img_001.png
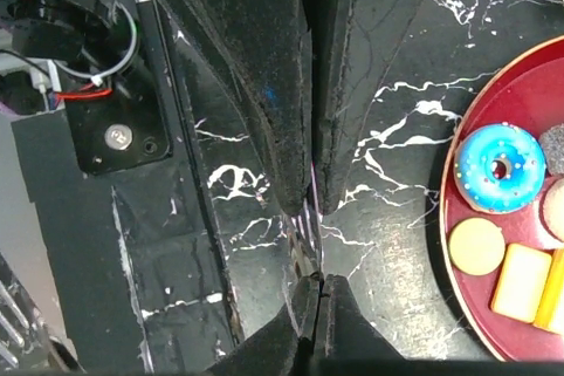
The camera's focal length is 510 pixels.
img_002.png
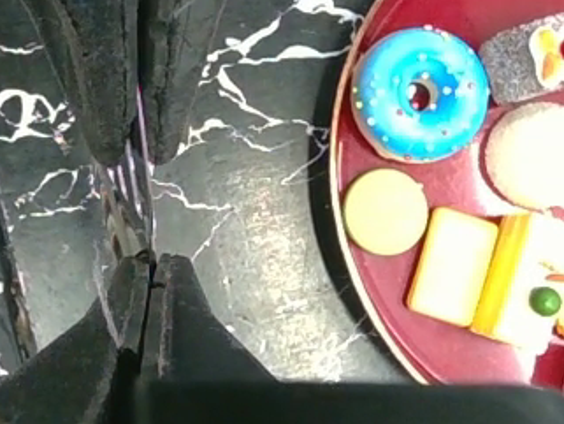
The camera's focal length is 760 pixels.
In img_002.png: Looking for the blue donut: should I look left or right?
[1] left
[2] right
2
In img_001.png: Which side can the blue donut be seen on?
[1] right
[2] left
1
